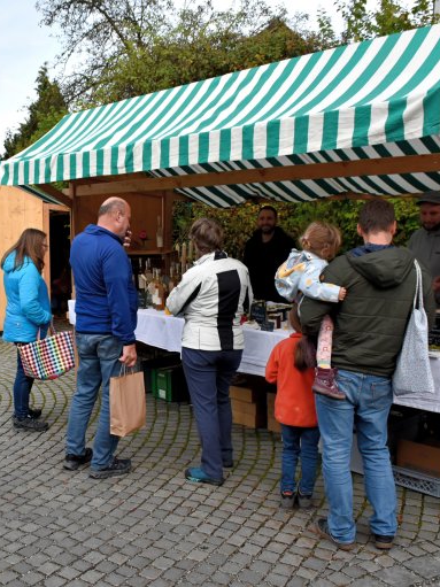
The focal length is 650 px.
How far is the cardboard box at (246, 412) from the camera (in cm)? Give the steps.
Edges: (232, 414), (266, 414)
Physical span ≈ 30.4 cm
Apparent span = 266 - 232 = 34 px
Distance from the camera = focal length · physical span / apparent span = 650 · 30.4 / 34 = 581.2 cm
